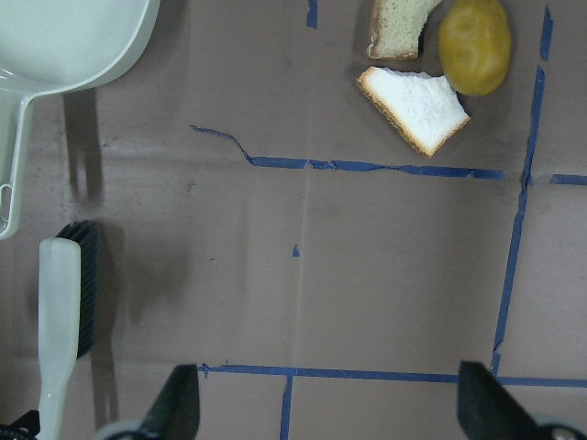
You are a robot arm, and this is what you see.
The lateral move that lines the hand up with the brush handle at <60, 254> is 9.3 in left.
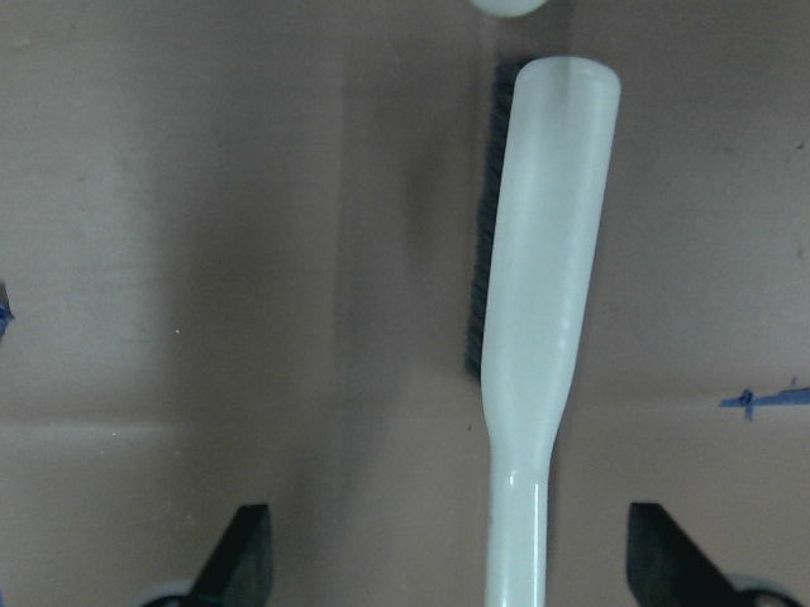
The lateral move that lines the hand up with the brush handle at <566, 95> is 1.6 in right.
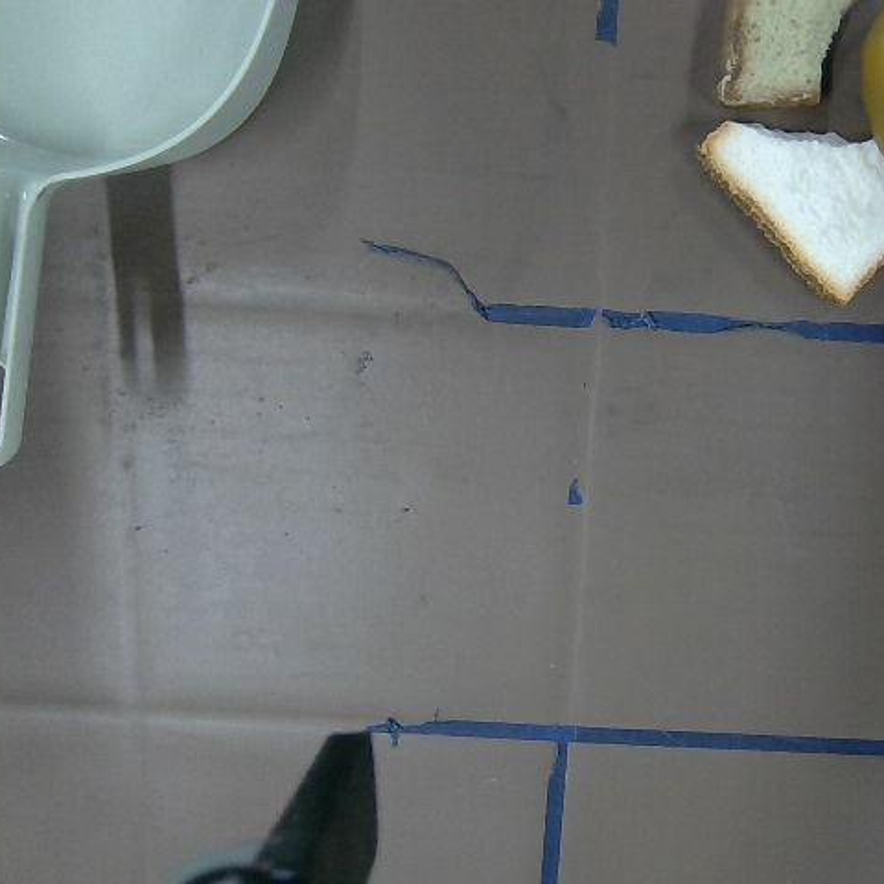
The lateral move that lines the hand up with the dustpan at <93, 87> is 9.8 in left.
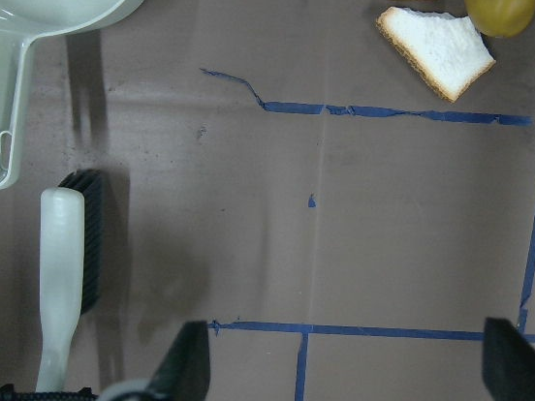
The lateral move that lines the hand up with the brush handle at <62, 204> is 9.3 in left.
